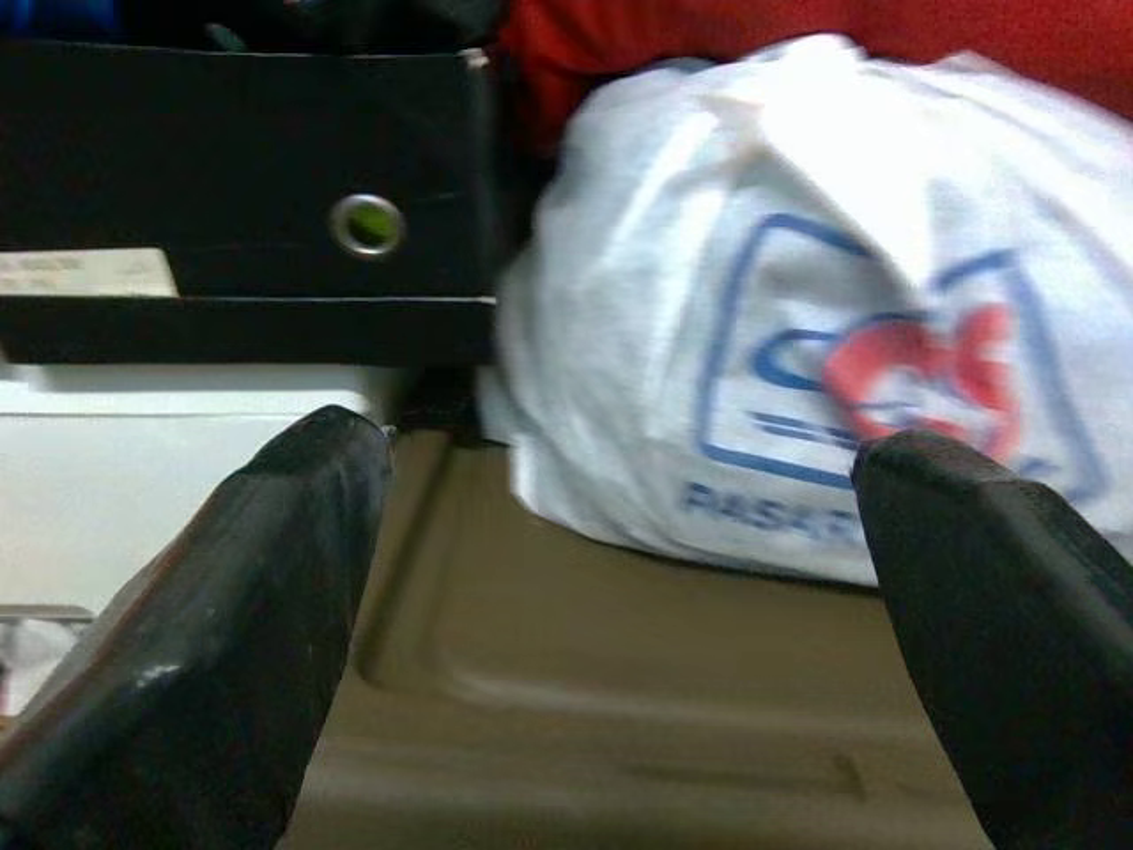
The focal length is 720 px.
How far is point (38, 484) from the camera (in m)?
0.341
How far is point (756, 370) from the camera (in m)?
0.269
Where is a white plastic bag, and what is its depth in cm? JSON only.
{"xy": [832, 339], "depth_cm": 26.0}
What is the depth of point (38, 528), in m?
0.356
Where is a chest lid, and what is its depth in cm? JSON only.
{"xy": [622, 689], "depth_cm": 25.1}
